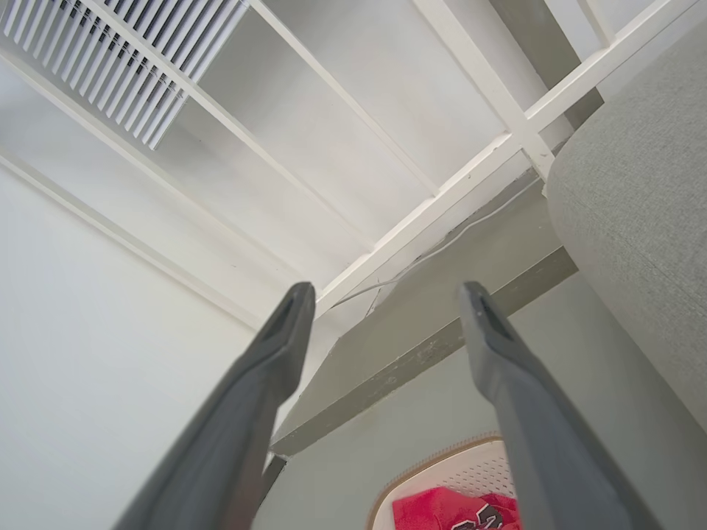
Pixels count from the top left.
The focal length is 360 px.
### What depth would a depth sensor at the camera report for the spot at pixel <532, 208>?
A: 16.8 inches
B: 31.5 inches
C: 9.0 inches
B

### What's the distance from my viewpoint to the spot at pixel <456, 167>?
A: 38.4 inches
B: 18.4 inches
A

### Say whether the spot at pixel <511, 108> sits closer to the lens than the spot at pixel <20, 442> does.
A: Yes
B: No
A

